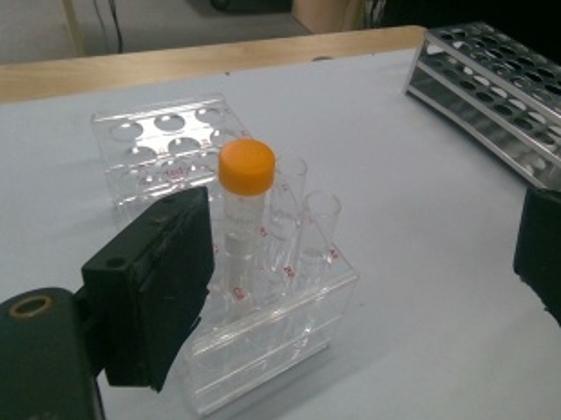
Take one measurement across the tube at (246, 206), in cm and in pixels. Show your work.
Actual span ≈ 6.9 cm
Opposite edges: (246, 140), (246, 312)
Span in the image = 312 − 140 = 172 px
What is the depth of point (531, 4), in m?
1.003
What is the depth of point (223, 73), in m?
0.409
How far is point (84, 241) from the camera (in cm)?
24.4
